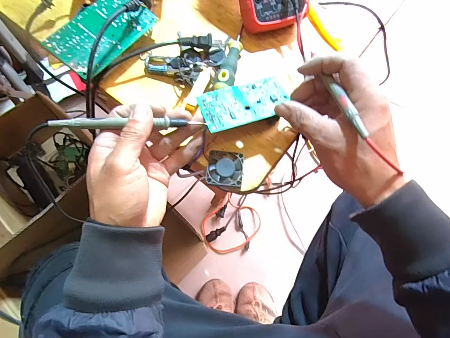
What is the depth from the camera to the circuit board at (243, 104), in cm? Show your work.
Opposite edges: (201, 115), (286, 91)
True size across the view ≈ 9.6 cm
Apparent size = √((286 − 201)² + (115 − 91)²) = 88 px
Focal length ≈ 280 px
Depth = focal length × true size / apparent size = 280 × 9.6 / 88 = 30.5 cm
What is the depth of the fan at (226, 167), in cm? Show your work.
Opposite edges: (206, 169), (243, 173)
True size across the view ≈ 4.2 cm
Apparent size = √((243 − 206)² + (173 − 169)²) = 37 px
Depth = focal length × true size / apparent size = 280 × 4.2 / 37 = 31.8 cm
